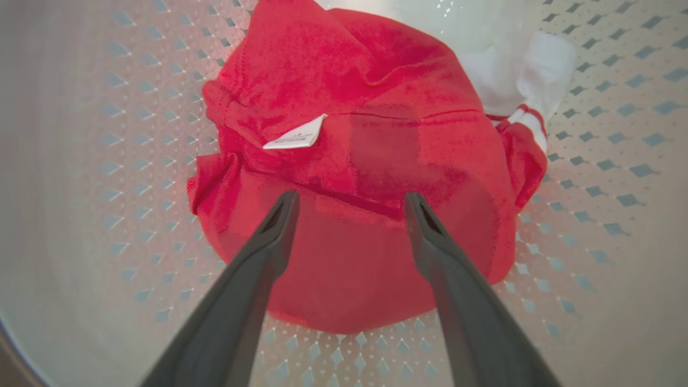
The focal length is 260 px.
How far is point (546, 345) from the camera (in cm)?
11.8
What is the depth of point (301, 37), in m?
0.16
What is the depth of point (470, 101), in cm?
15.8
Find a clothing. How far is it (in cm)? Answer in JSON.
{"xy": [366, 162], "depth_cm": 15.3}
